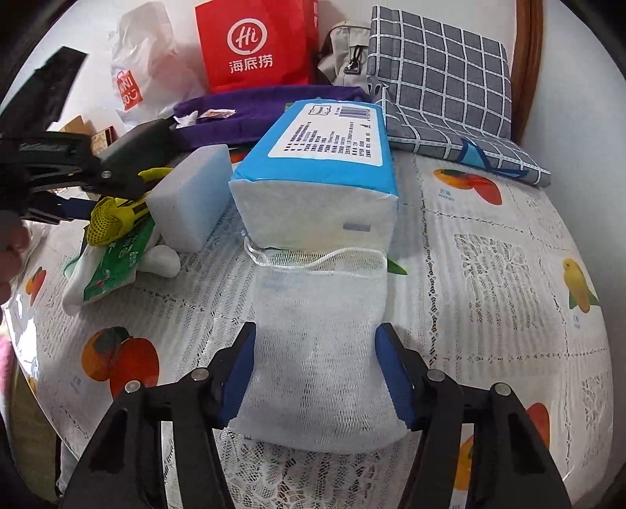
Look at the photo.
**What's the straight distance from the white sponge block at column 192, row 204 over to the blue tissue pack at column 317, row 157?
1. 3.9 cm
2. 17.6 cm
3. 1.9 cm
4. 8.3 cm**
4

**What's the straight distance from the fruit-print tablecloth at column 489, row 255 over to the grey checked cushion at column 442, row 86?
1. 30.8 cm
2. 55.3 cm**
1

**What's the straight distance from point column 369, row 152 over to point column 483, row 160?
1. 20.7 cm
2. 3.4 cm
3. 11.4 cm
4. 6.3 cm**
1

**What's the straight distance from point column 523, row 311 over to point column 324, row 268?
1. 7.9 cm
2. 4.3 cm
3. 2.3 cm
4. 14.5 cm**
4

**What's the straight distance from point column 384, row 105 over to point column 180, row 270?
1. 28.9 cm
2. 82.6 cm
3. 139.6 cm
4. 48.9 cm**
1

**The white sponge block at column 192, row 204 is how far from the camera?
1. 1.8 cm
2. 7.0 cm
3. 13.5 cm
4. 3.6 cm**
3

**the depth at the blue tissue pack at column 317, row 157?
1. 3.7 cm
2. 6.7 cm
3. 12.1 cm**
3

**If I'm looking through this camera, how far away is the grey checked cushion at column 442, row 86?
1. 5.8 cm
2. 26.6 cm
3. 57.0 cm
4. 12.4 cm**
2

